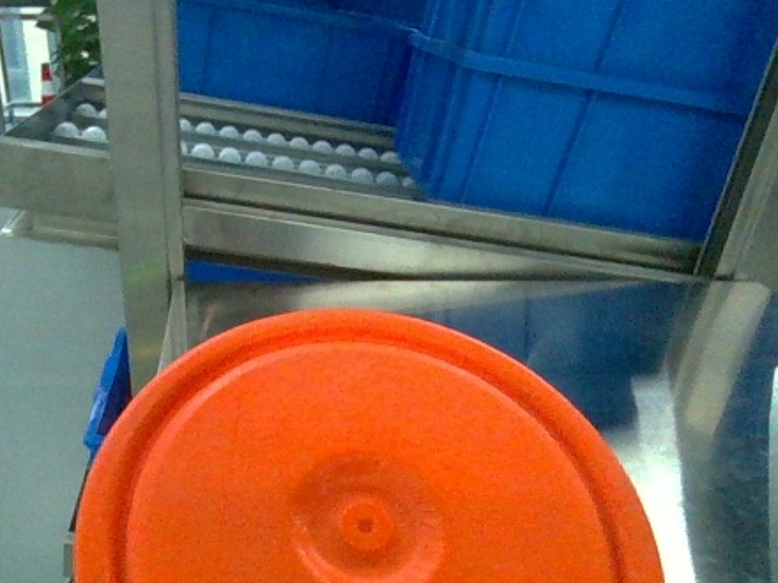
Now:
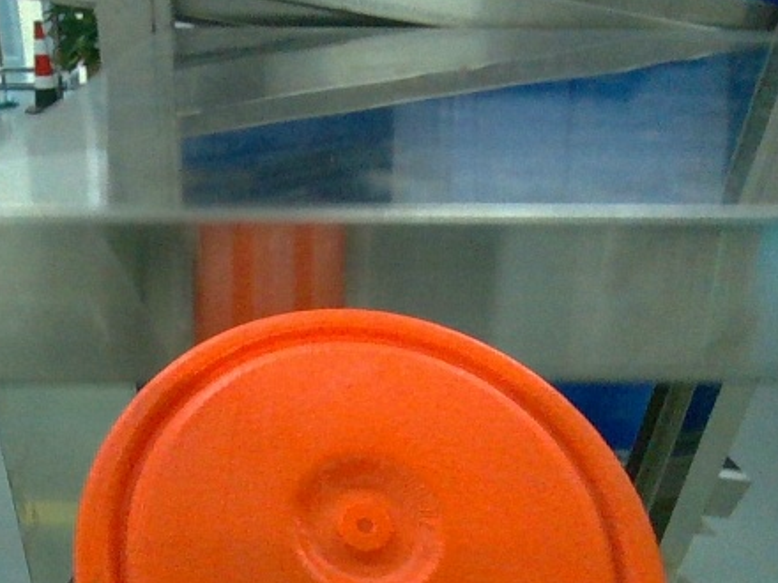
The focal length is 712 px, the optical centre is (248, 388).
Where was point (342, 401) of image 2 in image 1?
moved
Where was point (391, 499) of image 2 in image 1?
moved
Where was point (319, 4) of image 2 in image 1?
[308, 261]
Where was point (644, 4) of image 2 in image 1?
[584, 248]
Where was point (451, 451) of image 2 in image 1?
moved
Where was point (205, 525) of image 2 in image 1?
moved
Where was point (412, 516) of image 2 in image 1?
moved
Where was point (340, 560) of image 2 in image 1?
moved
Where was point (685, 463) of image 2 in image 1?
out of view
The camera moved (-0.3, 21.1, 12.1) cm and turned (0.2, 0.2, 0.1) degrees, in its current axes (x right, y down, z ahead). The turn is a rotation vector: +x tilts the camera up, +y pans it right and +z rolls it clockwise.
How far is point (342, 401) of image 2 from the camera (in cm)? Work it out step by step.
Same point in image 1: it moved, so can't triangulate
Depth by eye ≈ 6.3 cm
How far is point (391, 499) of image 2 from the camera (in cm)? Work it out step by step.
Same point in image 1: it moved, so can't triangulate
Depth by eye ≈ 6.3 cm
